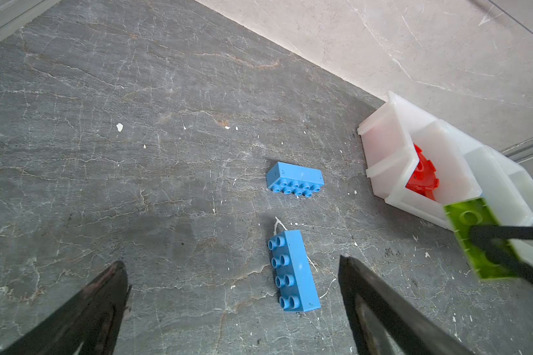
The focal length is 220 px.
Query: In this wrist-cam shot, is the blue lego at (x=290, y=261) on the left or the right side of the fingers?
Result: Right
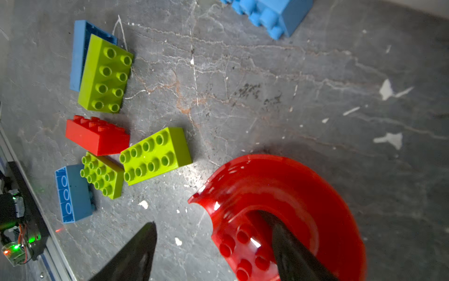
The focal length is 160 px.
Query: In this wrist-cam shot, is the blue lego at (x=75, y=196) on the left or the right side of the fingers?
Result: Left
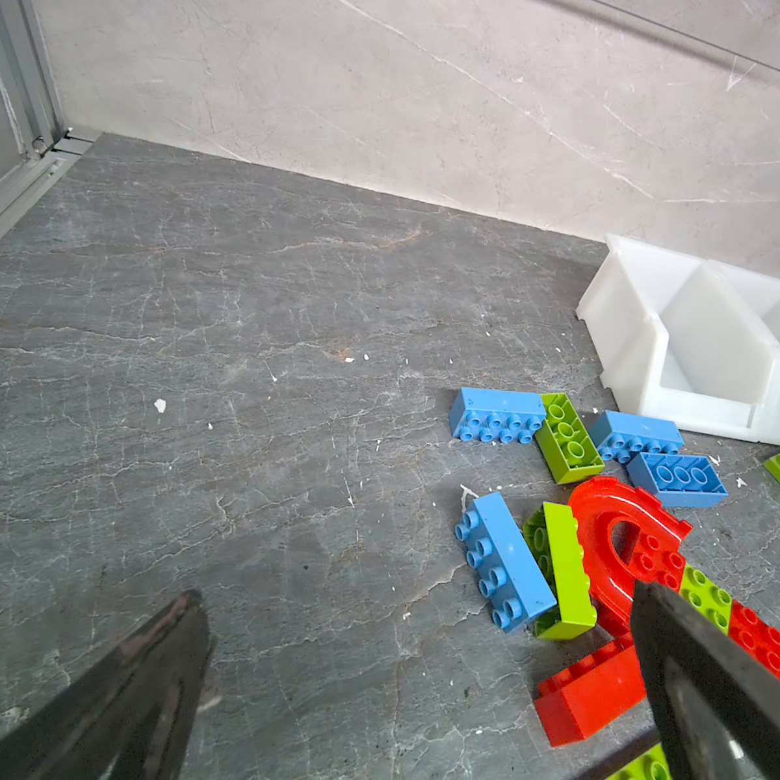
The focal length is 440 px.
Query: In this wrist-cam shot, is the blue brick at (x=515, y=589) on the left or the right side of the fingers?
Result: Right
